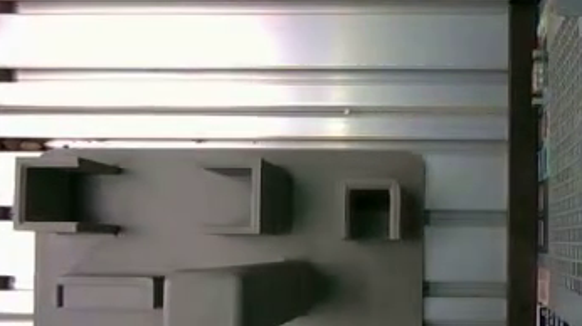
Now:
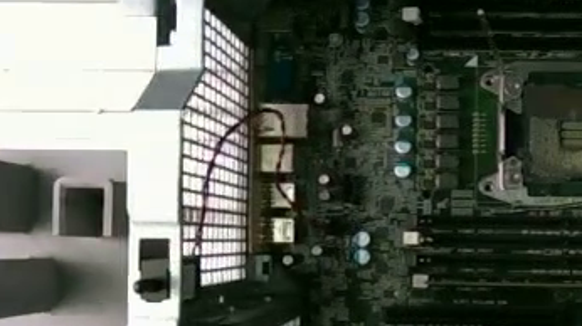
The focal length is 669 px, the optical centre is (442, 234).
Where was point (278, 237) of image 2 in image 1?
hidden
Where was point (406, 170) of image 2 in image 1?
out of view
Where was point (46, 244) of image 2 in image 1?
[300, 246]
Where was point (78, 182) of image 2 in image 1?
[361, 183]
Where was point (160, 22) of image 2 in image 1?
out of view
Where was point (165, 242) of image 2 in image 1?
out of view
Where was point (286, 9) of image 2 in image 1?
hidden
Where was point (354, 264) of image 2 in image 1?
out of view
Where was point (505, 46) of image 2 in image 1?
out of view
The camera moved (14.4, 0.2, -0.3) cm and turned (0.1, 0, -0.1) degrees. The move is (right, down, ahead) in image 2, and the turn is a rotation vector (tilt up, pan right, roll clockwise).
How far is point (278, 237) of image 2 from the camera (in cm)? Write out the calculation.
Match in image 1: hidden, so can't triangulate
Depth ≈ 33.7 cm
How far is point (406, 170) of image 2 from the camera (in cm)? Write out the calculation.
Match in image 1: out of view, so can't triangulate
Depth ≈ 34.4 cm
